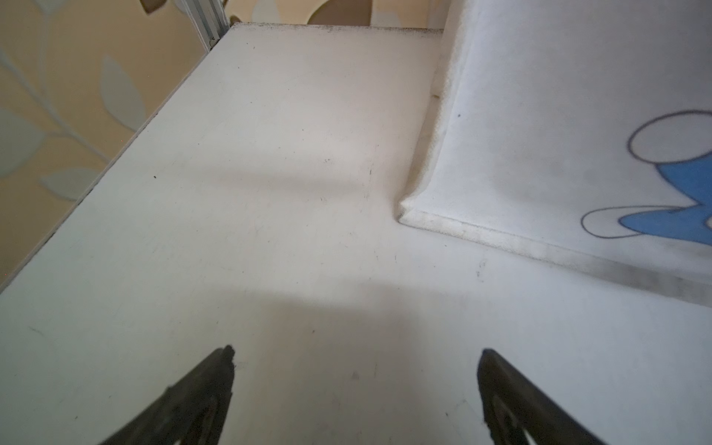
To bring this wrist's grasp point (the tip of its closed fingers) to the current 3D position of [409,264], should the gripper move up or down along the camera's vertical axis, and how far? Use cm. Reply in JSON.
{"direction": "up", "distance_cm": 2.4}

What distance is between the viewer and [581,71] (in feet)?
0.29

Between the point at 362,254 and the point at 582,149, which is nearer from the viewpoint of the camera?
the point at 582,149

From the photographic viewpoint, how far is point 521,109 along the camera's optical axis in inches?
4.19

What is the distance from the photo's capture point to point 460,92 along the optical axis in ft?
0.36

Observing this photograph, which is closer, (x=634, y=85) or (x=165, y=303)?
(x=634, y=85)

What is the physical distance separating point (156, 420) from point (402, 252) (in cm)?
13.3

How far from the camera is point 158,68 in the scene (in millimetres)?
316

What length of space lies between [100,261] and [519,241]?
0.28 m

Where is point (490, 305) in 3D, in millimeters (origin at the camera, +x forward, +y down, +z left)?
(144, 45, -79)

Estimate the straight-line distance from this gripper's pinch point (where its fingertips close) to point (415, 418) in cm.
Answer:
5.4

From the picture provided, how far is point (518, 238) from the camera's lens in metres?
0.16

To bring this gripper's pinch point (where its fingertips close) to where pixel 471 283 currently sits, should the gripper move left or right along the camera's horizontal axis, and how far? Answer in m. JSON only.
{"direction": "right", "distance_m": 0.071}

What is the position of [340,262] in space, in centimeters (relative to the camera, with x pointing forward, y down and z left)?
(16.2, 2.5, 0.9)

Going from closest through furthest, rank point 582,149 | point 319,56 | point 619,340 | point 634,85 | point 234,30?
point 634,85
point 582,149
point 619,340
point 319,56
point 234,30

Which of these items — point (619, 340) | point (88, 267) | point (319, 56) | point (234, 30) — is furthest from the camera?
point (234, 30)

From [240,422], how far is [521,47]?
194 millimetres

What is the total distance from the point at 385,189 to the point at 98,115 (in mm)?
308

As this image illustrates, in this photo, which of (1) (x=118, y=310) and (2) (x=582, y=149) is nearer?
(2) (x=582, y=149)

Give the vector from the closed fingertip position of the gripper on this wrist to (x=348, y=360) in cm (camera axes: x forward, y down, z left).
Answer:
(3.8, 1.9, 0.3)

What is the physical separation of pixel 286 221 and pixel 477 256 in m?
0.13

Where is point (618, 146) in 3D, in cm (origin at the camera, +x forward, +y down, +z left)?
(10.1, -2.9, -10.8)

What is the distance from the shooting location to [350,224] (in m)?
0.18

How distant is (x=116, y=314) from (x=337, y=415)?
14.4cm

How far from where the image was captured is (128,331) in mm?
146

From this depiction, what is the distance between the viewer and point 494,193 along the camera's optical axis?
5.67 inches

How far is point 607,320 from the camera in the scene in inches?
5.43
